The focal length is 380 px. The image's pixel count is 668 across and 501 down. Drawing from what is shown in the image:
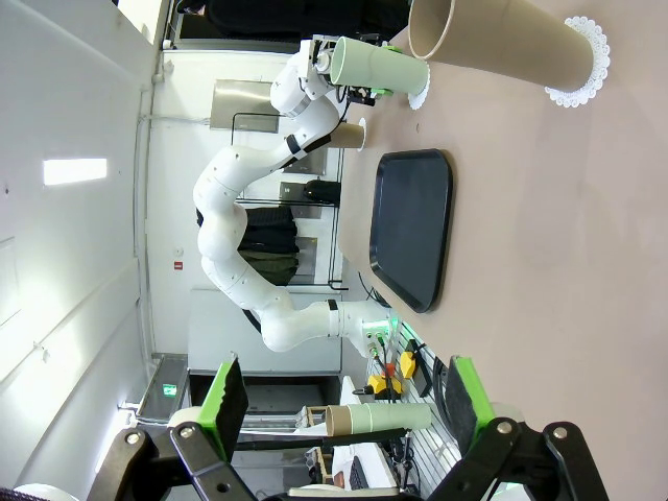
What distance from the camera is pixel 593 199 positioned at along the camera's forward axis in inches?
10.82

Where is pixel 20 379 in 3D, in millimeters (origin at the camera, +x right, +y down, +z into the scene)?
(-1799, 684, 1532)

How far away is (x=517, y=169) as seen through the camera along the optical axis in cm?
38.0

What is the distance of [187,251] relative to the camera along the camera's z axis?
3984 mm

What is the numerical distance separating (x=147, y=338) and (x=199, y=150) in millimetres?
2223

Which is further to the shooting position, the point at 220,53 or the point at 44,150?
the point at 220,53

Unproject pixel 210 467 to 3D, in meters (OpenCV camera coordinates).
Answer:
(-0.030, 0.049, 0.078)

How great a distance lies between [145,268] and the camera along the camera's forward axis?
3850 millimetres

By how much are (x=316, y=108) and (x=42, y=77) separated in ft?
6.63

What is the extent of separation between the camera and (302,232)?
450.7 centimetres

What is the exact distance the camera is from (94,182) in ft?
8.28

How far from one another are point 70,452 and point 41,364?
0.80 m

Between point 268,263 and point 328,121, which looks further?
point 268,263

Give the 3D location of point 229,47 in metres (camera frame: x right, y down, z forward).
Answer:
(-1.126, -2.230, 3.453)

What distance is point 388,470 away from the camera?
0.95 meters

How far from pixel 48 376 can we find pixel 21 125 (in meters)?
1.54

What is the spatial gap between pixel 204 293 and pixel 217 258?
3.51m

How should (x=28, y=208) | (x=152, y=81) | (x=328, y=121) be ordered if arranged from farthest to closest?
(x=152, y=81) > (x=28, y=208) > (x=328, y=121)

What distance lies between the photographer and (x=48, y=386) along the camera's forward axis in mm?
1832

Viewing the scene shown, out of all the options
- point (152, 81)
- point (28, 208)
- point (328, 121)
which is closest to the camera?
point (328, 121)

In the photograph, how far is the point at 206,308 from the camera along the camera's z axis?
13.813 ft

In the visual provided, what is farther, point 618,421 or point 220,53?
point 220,53

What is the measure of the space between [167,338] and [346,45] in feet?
14.34
